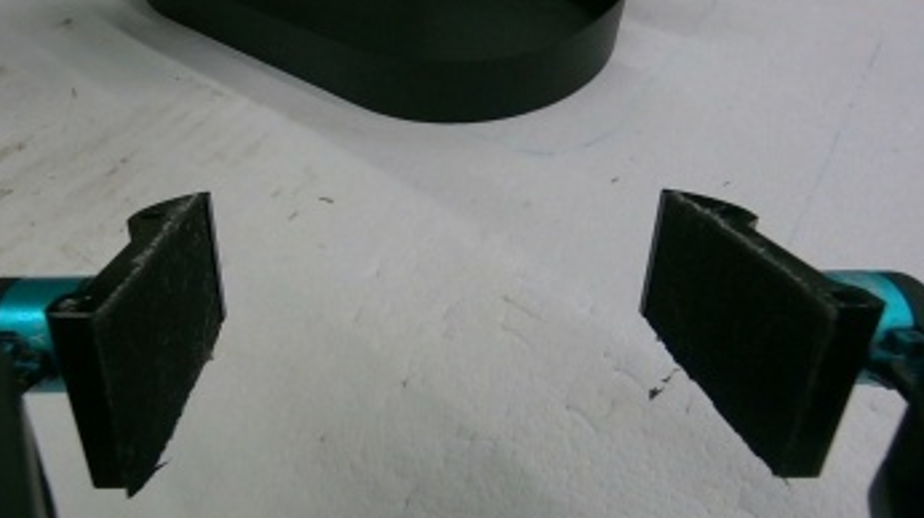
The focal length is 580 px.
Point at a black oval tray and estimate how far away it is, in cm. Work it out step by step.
Pixel: (439, 28)
Opposite edges: (198, 30), (615, 30)
Size in pixels = 615 - 198 = 417 px
Physical size: about 20.4 cm
Depth = focal length * physical size / size in pixels = 580 * 20.4 / 417 = 28.4 cm
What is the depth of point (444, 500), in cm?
14.5
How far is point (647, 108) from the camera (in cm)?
23.7
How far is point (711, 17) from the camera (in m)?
0.28
